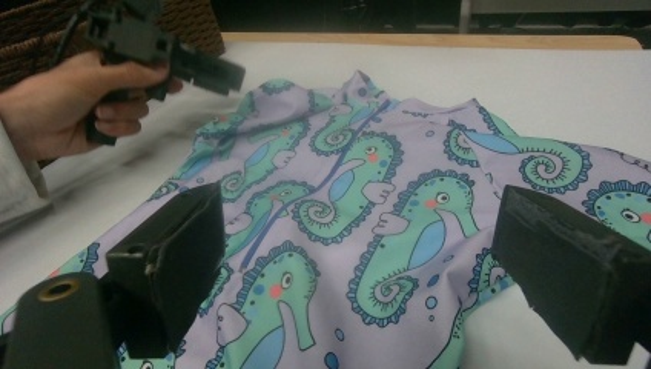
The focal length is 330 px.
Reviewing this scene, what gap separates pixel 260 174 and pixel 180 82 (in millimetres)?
121

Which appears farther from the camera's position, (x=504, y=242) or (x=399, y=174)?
(x=399, y=174)

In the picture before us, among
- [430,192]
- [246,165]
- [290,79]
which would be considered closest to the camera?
[430,192]

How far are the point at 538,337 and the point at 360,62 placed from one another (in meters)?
0.369

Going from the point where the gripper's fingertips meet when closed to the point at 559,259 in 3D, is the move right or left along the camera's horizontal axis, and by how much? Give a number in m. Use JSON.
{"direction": "right", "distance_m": 0.040}

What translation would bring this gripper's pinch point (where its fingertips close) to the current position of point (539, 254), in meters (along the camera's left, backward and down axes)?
(-0.039, 0.038, 0.009)

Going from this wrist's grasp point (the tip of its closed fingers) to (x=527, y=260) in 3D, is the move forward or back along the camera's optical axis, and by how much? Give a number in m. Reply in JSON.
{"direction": "back", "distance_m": 0.034}

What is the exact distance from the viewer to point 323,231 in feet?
0.714

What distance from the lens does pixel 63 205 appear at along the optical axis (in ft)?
1.037

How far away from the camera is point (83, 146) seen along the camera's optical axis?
29.9 centimetres

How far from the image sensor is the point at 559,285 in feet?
0.227

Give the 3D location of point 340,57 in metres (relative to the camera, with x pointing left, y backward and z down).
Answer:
(-0.021, -0.463, -0.175)

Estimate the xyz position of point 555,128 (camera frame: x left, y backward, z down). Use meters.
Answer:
(-0.190, -0.274, -0.046)

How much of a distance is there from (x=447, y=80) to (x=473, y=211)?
0.665 feet

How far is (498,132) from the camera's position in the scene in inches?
10.39

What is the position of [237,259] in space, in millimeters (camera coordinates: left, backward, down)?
(56, -211, 47)

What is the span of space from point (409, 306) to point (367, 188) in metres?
0.100

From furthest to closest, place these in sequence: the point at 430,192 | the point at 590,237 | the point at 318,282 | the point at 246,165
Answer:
the point at 246,165, the point at 430,192, the point at 318,282, the point at 590,237

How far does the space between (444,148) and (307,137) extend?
0.123 metres

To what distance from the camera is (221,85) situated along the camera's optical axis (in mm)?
314

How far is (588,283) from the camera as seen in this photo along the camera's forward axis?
6.2 cm

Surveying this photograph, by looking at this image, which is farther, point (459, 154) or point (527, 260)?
point (459, 154)

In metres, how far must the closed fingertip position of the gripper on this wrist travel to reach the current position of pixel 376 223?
0.116

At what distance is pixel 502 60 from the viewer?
0.378 meters

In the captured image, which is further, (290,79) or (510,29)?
(510,29)

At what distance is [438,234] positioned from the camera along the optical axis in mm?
206

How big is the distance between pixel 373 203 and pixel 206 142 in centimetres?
18.3
